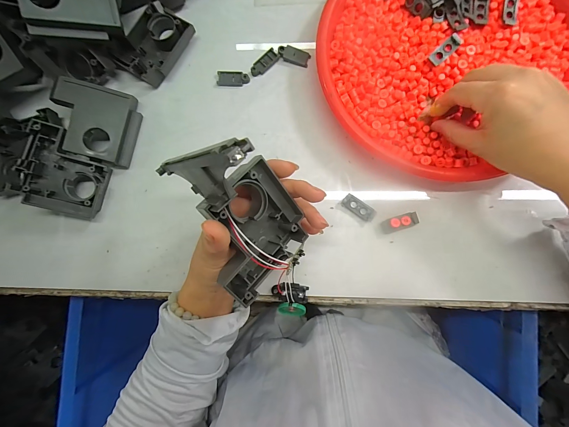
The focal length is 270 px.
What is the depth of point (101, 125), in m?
0.271
